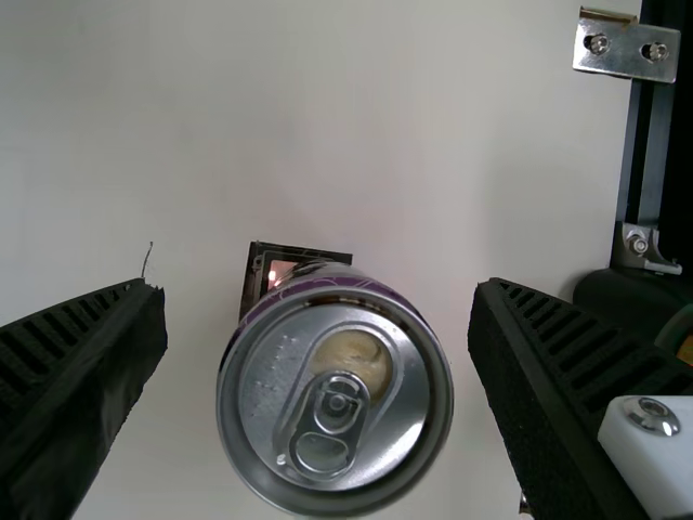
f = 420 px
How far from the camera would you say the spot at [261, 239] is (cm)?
24.3 centimetres
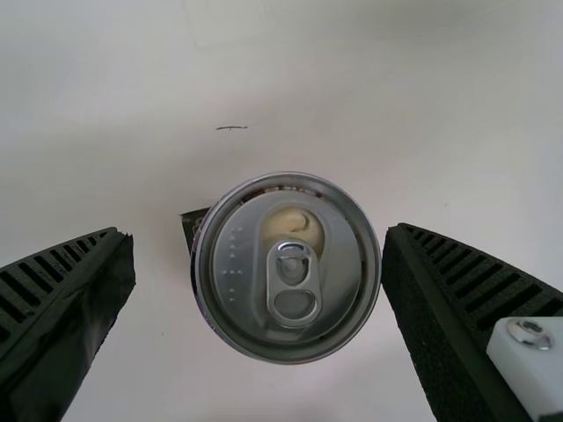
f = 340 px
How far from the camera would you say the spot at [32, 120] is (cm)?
23.3 centimetres
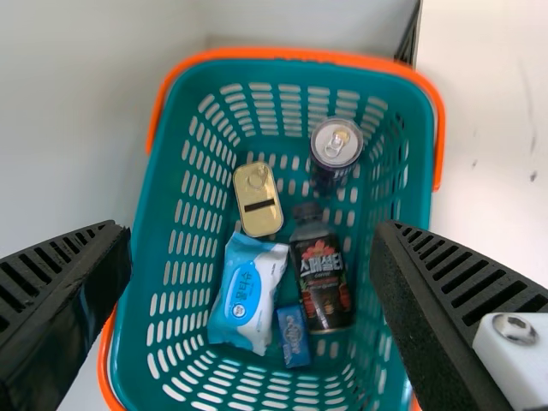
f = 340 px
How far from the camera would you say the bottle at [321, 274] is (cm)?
41.0 centimetres
